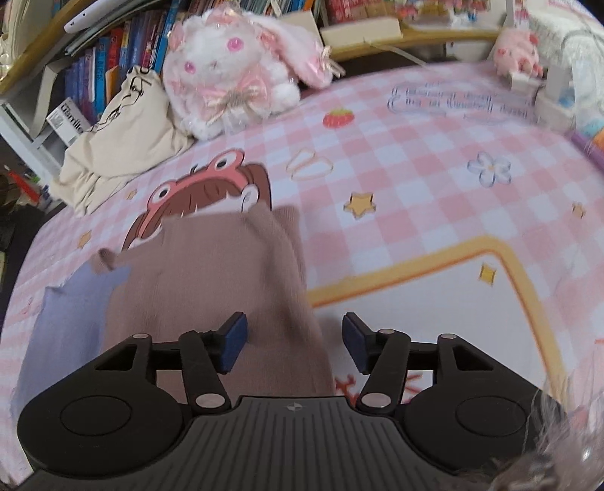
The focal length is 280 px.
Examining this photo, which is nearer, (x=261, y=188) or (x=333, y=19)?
(x=261, y=188)

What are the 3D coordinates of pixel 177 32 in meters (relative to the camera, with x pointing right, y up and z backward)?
(-0.138, 0.264, -0.243)

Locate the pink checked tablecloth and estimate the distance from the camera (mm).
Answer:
[415, 158], 226 mm

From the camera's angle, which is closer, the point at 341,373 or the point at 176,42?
the point at 341,373

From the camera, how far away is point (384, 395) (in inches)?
2.21

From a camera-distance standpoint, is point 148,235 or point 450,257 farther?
point 148,235

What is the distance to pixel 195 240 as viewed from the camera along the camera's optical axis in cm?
24.1

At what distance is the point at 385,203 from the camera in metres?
0.21

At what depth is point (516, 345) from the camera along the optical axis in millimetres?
122

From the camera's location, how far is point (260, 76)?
29.2cm

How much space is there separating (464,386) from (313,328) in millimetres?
106

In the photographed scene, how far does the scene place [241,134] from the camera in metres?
0.34

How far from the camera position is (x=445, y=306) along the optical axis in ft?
0.50

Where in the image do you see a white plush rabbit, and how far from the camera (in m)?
[230, 68], 0.273 m

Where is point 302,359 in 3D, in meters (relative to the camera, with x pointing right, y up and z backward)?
(0.006, -0.059, -0.147)

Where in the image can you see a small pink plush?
(517, 49)

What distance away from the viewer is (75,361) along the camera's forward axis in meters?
0.22

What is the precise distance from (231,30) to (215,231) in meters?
0.23

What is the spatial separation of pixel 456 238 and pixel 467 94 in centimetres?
22.7

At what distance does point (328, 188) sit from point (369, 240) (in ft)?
0.22
